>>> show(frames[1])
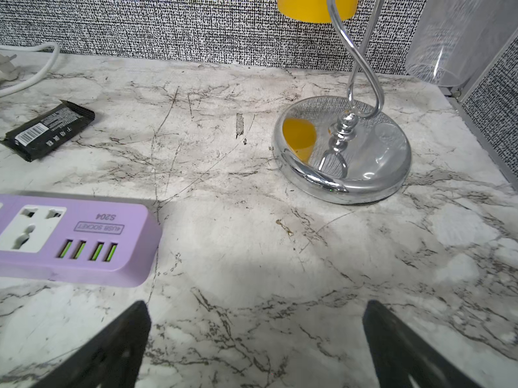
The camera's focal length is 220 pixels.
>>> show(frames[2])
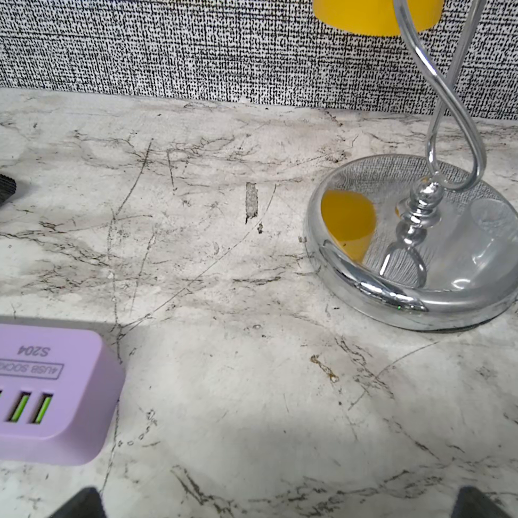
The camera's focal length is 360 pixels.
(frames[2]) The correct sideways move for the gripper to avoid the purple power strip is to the right.
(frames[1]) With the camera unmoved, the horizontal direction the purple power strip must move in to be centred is right.
